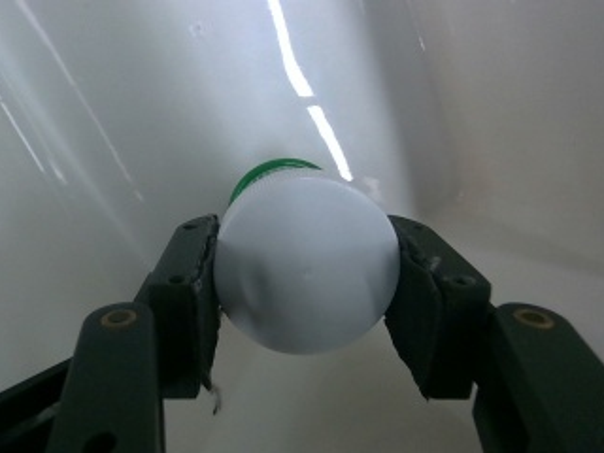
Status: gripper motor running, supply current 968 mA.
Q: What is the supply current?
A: 968 mA
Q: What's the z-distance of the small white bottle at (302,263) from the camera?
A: Around 86 mm.
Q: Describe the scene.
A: A dark two-jawed gripper holds an object with a round white top and a bit of green showing behind it. The background is a smooth, glossy, pale surface with bright streaks of reflected light.
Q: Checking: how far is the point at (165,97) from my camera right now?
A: That's 147 mm.
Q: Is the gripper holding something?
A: Yes, an object is held between its two jaws.
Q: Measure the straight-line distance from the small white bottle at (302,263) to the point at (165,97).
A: ~96 mm
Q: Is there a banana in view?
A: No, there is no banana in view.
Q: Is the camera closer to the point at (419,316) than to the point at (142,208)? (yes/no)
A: Yes
